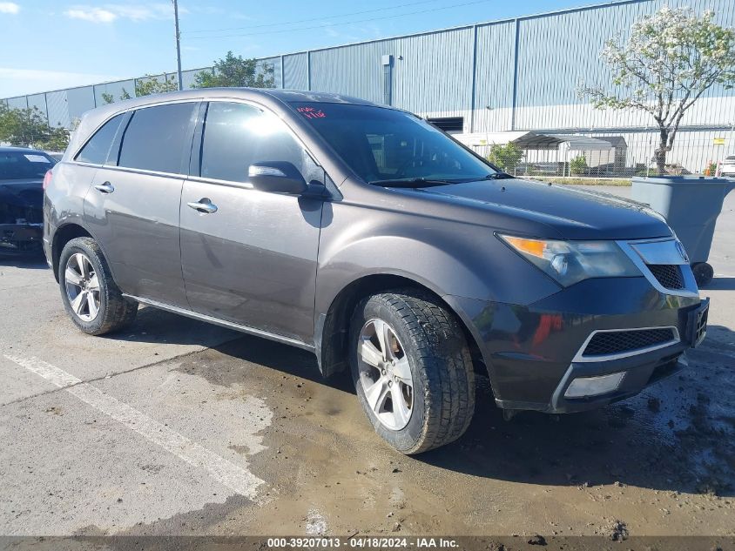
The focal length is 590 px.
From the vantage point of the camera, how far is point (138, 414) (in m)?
3.53

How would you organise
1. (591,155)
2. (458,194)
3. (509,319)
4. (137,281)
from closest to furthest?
(509,319) → (458,194) → (137,281) → (591,155)

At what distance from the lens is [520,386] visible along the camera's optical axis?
2678 millimetres

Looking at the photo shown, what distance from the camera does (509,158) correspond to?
1061 inches

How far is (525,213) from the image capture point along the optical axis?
2792 mm

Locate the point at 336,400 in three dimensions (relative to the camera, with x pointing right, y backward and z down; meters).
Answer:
(-0.20, -3.78, 0.81)

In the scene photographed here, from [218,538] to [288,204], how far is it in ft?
5.79

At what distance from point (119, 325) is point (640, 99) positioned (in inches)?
1228

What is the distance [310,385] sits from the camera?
400 centimetres

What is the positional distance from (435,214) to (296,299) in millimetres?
985

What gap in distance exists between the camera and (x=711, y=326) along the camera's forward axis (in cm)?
526

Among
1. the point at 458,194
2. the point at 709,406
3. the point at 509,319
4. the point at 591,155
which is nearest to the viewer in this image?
the point at 509,319

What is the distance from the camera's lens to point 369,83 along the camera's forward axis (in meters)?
42.0

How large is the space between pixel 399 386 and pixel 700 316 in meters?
1.59

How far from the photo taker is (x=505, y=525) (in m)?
2.54

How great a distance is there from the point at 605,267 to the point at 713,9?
118ft

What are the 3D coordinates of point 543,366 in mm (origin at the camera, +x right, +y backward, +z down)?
(782, -2608, 405)

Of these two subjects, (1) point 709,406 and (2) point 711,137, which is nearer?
(1) point 709,406

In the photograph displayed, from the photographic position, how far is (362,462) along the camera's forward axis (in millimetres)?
3041

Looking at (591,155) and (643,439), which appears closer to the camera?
(643,439)

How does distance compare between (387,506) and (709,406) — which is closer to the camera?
(387,506)

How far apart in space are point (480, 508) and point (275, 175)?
198 cm

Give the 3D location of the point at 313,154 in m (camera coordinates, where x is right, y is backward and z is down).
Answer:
(-0.31, -3.38, -0.70)
